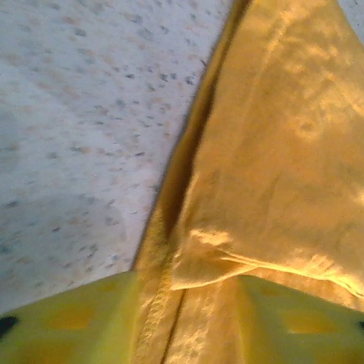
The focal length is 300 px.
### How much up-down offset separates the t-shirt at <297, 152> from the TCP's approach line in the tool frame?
15 mm up.

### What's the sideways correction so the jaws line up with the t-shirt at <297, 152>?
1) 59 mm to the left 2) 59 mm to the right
2) 59 mm to the right

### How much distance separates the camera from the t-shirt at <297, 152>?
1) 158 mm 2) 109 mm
1) 158 mm

